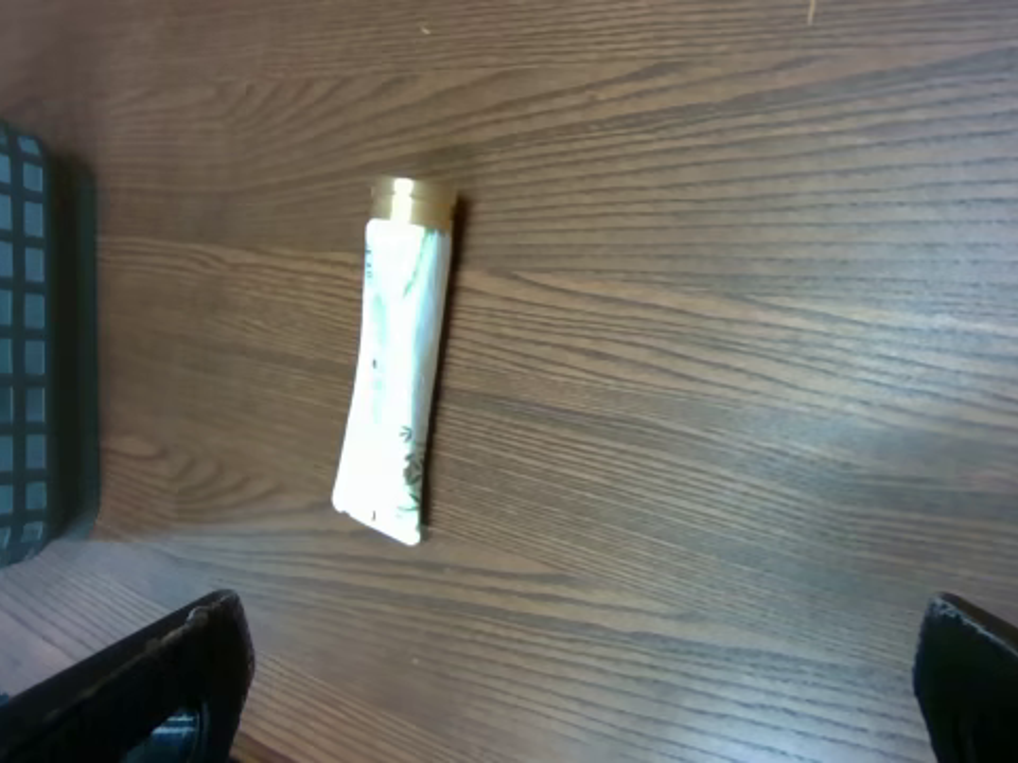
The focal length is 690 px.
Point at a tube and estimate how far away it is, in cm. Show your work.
Position in the image: (408, 234)
Opposite edges: (375, 529), (412, 182)
Size in the image = √((412 - 375)² + (529 - 182)²) = 349 px
Real size ≈ 21.1 cm
Depth = focal length · real size / size in the image = 690 · 21.1 / 349 = 41.7 cm
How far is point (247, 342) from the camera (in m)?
0.50
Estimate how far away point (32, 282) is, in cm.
55.2
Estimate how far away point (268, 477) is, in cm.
48.6
